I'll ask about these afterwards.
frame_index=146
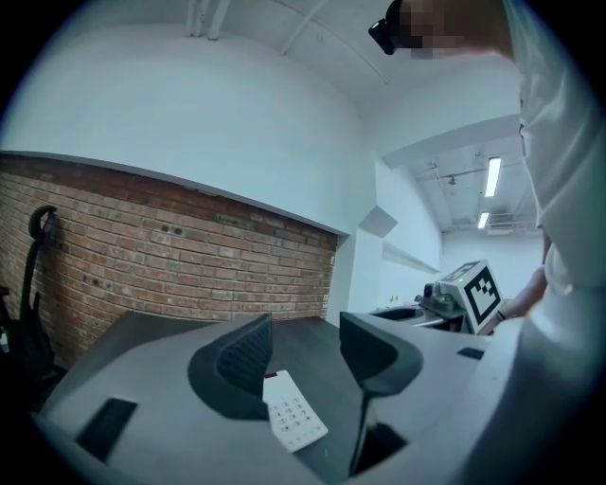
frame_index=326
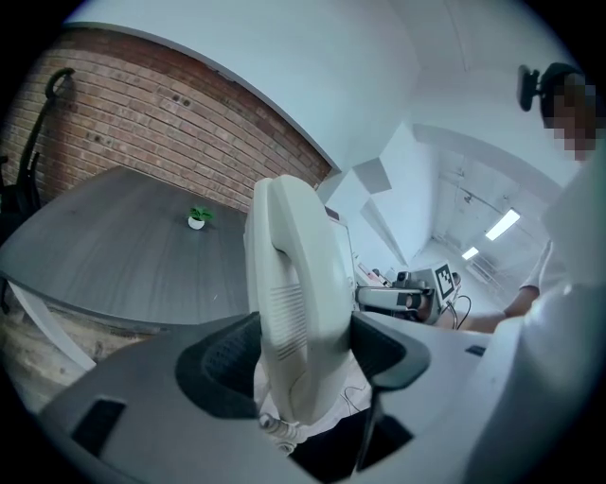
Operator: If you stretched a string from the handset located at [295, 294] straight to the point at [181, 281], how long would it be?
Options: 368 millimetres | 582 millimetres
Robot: 368 millimetres
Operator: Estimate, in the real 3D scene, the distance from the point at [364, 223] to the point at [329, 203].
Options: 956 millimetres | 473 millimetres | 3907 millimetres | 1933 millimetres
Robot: 956 millimetres
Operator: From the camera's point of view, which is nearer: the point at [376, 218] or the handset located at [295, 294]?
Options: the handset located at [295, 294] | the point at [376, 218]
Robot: the handset located at [295, 294]
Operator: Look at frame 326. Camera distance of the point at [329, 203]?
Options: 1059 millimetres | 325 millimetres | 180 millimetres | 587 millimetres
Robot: 1059 millimetres
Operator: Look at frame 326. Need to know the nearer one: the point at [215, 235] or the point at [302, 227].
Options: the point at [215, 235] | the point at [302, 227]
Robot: the point at [302, 227]
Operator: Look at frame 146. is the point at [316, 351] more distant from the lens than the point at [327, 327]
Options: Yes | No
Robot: No
